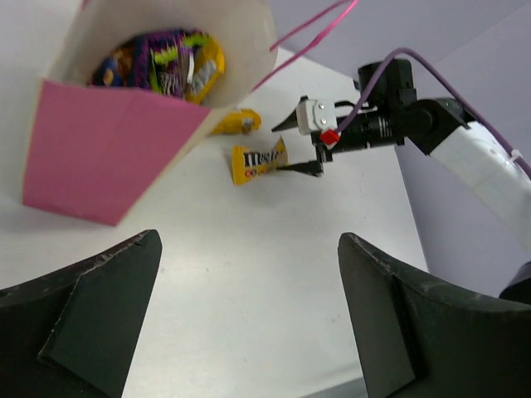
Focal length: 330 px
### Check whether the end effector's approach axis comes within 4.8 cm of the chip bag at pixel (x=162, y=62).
no

